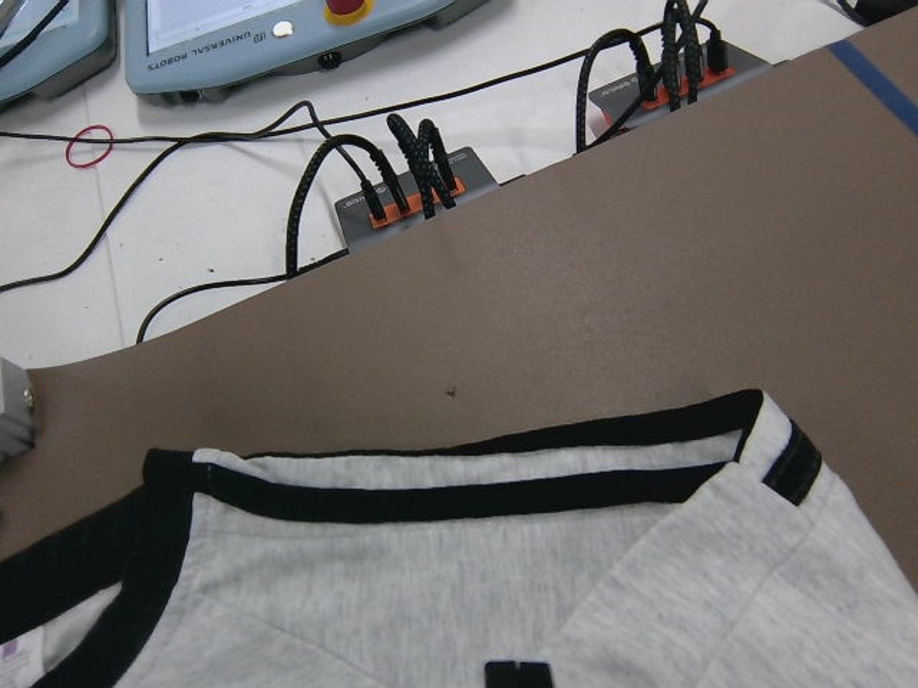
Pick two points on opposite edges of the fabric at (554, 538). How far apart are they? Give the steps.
Actual span ≈ 27.7 cm
Edges: (42, 538), (881, 538)
Span in pixels = 881 - 42 = 839 px
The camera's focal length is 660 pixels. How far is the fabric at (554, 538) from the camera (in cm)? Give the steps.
Depth = focal length · actual span / span in pixels = 660 · 27.7 / 839 = 21.8 cm
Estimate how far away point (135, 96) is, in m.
0.524
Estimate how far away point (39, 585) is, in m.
0.234
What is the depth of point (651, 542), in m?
0.193
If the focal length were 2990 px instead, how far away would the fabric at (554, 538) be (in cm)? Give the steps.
Depth = focal length · actual span / span in pixels = 2990 · 27.7 / 839 = 98.7 cm
